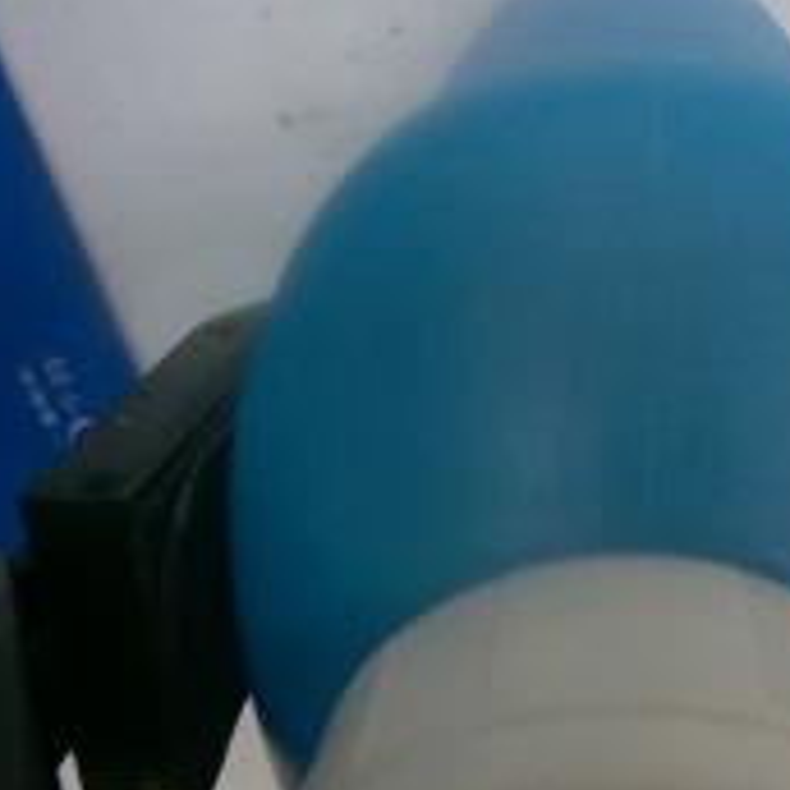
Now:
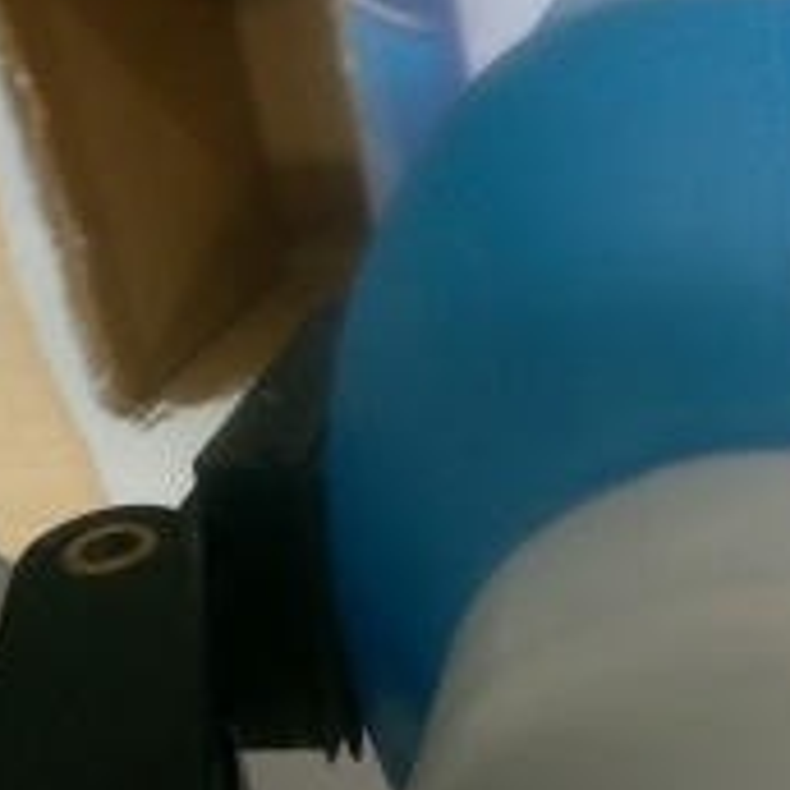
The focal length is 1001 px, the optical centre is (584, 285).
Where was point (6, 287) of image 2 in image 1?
out of view
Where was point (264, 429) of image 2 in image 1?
on the gripper
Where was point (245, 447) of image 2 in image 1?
on the gripper
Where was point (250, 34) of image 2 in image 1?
out of view
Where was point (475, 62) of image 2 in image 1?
[77, 191]
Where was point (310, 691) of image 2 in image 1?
on the gripper
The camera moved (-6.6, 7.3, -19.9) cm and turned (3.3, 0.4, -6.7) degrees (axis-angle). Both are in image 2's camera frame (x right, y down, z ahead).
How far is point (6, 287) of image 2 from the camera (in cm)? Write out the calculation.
Same point in image 1: out of view, so can't triangulate
Estimated depth ~ 48.3 cm
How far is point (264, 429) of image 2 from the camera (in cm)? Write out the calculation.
Same point in image 1: it moves with the camera, so can't triangulate
Estimated depth ~ 8.1 cm
